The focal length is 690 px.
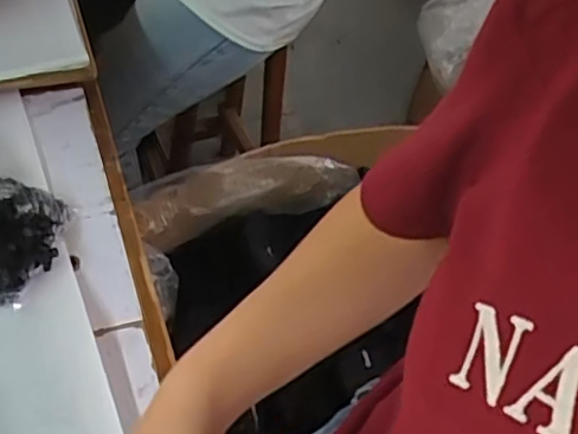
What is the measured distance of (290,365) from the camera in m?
0.392

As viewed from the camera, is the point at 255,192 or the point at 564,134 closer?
the point at 564,134

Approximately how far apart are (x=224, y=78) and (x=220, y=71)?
21 millimetres

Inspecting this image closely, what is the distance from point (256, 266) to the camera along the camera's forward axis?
40.37 inches

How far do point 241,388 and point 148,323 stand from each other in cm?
26.7

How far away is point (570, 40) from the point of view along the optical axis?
0.235 metres

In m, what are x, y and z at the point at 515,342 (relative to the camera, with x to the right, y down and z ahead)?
(0.069, 0.038, 0.222)

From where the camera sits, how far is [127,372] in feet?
1.932

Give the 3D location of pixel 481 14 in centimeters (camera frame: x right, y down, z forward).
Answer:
(43.6, -46.2, 160.9)

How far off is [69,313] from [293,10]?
655 mm

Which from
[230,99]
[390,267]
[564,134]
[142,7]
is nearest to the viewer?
[564,134]

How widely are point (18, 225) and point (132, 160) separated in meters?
0.536

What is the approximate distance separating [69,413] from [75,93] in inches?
14.70

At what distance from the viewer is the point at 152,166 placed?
60.42 inches

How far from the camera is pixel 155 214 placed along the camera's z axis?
0.891 m

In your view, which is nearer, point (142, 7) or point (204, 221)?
point (204, 221)

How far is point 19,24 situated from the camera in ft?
2.587

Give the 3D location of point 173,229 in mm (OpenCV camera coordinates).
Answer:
(-155, 17, 912)

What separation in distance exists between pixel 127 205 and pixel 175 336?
10.80 inches

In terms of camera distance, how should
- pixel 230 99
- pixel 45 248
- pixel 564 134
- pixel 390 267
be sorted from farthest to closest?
pixel 230 99 → pixel 45 248 → pixel 390 267 → pixel 564 134

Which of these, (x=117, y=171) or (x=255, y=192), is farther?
(x=255, y=192)

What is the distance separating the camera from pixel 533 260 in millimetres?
229

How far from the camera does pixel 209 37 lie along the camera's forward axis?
101.8 cm
